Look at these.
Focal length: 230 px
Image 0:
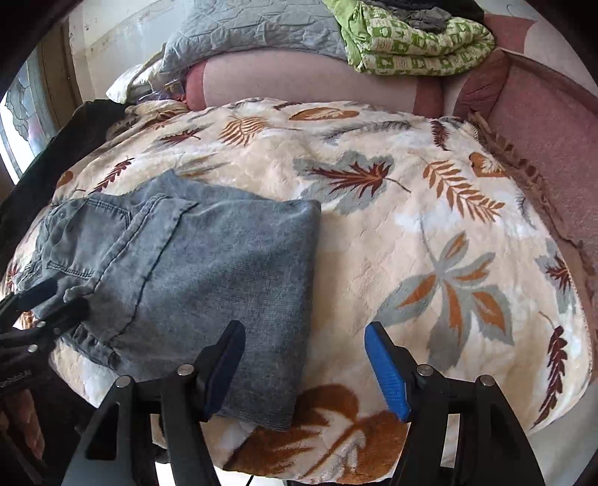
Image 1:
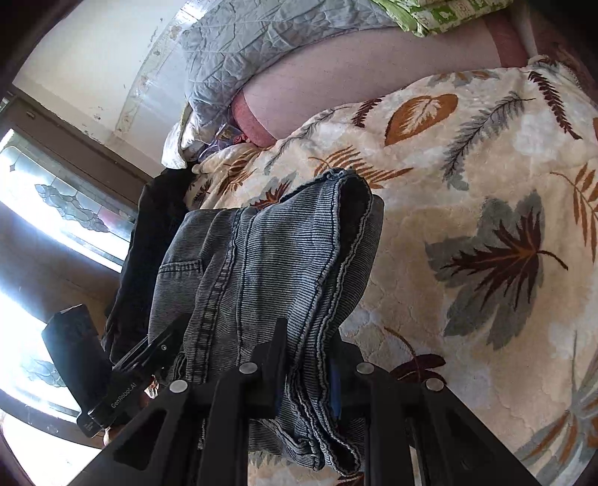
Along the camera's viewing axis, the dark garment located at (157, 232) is 60.1 cm out.
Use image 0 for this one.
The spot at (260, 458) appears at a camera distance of 11.0 cm.
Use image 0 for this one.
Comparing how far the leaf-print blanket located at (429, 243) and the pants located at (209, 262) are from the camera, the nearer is the pants.
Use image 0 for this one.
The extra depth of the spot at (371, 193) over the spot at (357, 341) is 9.9 cm.
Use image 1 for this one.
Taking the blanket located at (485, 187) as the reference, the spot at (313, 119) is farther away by 28.8 cm.
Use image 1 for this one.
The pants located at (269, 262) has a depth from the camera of 13.5 cm.
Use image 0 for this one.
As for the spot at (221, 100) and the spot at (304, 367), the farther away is the spot at (221, 100).
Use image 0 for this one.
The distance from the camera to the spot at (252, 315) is 14.9 cm.
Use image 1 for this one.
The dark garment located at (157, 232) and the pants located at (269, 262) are 64.0 cm apart.
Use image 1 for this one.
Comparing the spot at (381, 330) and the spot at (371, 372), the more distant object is the spot at (381, 330).
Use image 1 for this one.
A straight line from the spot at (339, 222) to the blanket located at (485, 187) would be 19.8 cm long.
